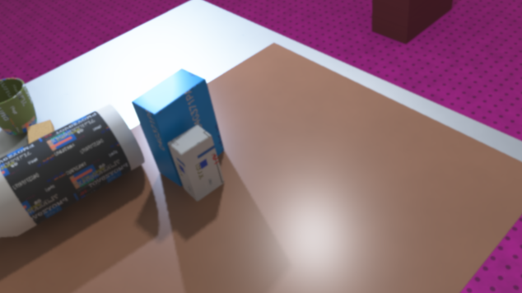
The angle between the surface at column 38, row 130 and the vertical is 90°.
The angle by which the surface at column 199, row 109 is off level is 90°.
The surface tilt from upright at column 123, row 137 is 34°.
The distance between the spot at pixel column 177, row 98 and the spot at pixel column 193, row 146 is 4 cm.
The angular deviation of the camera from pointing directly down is 46°.
